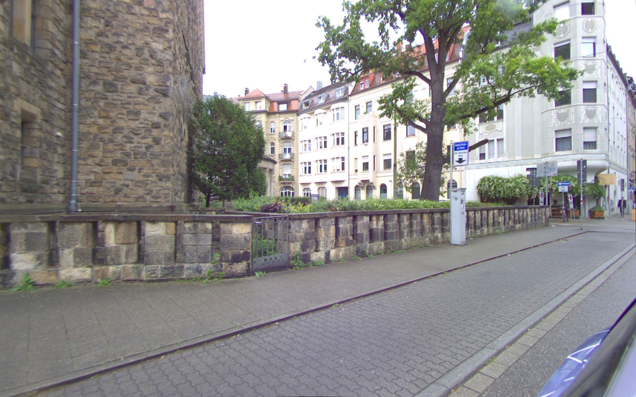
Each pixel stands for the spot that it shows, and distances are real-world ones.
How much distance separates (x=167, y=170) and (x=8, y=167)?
10.4 ft

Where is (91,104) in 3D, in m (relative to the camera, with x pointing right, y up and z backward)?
(-5.46, 2.15, -8.09)

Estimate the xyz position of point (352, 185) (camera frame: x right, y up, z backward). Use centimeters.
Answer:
(539, 121, -4611)

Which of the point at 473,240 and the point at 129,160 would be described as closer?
the point at 129,160

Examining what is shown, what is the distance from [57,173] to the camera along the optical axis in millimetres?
7551

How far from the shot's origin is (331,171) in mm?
48597

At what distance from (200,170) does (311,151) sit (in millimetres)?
40852

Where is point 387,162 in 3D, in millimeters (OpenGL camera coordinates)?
(9979, 4151, -44614)

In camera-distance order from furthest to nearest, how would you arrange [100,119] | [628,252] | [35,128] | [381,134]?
[381,134], [628,252], [100,119], [35,128]

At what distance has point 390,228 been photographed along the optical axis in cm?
873

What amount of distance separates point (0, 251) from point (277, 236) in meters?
4.50

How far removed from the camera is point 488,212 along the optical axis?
12877 mm

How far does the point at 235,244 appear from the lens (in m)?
5.76

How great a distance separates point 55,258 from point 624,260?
12.1 m

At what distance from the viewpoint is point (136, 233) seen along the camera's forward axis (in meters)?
5.39

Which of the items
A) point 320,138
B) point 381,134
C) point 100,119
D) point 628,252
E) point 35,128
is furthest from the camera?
point 320,138

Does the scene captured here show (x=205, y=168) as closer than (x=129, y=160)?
No

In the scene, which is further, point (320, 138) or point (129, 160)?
point (320, 138)

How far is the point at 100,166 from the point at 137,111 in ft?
5.27

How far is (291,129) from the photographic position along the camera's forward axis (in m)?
56.1

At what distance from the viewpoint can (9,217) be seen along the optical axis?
491cm

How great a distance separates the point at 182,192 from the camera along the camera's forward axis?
11.1m

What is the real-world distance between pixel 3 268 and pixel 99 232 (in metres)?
1.32
